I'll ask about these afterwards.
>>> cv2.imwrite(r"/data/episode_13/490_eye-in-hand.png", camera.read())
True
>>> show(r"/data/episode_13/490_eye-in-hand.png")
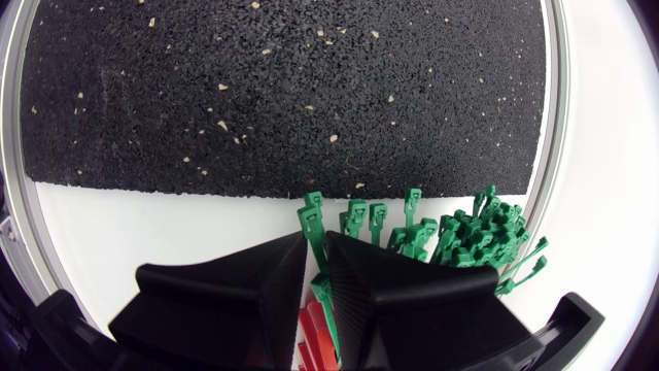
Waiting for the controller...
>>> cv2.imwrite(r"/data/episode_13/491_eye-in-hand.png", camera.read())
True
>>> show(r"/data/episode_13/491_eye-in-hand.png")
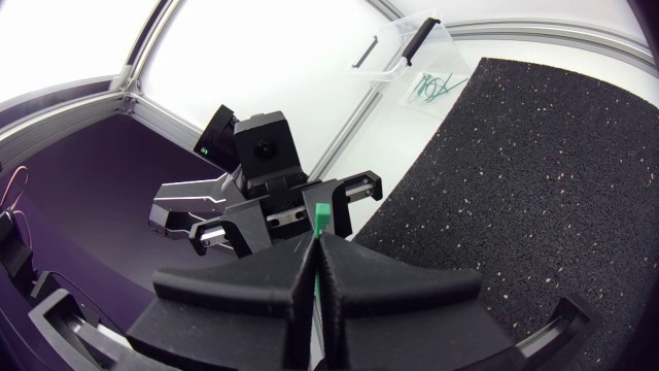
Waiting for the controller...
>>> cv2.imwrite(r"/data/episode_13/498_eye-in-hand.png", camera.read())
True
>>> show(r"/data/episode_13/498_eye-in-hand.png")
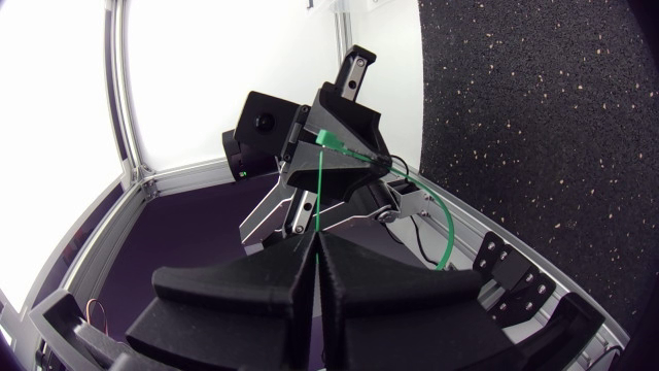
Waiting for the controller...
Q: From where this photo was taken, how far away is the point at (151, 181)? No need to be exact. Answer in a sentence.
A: Measured from the camera, the point at (151, 181) is 62 centimeters away.
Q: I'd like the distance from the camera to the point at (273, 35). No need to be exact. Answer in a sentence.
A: The point at (273, 35) has a depth from the camera of 63 centimeters.
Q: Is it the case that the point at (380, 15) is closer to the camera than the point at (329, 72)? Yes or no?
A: Yes.
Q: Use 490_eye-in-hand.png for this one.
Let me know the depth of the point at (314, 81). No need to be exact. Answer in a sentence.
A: The point at (314, 81) has a depth from the camera of 12 centimeters.
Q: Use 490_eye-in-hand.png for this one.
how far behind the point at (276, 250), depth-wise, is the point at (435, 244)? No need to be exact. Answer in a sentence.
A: The range offset of the point at (435, 244) beyond the point at (276, 250) is 15 centimeters.
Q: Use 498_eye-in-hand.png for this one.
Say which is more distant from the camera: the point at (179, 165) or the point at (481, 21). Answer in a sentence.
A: Of the point at (179, 165) and the point at (481, 21), the one with the larger depth is the point at (179, 165).
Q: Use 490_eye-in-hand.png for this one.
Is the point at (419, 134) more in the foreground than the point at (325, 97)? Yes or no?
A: No.
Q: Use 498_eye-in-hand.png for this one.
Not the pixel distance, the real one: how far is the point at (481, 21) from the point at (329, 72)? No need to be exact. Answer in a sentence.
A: distance from the point at (481, 21) to the point at (329, 72) is roughly 55 centimeters
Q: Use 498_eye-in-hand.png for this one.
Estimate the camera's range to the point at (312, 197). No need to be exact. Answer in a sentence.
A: The point at (312, 197) has a depth from the camera of 18 centimeters.
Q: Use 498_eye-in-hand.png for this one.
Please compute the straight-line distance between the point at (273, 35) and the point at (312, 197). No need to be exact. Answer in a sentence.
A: The straight-line distance between the point at (273, 35) and the point at (312, 197) is 65 centimeters.
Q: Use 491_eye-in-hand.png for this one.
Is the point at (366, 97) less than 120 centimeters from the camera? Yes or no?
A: Yes.
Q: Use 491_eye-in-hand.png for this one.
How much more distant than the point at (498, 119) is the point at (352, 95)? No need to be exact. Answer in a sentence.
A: The difference in camera distance, the point at (352, 95) minus the point at (498, 119), is 46 centimeters.
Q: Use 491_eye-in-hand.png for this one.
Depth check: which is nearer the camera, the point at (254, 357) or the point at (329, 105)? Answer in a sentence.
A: Between the point at (254, 357) and the point at (329, 105), the one more in the foreground is the point at (254, 357).
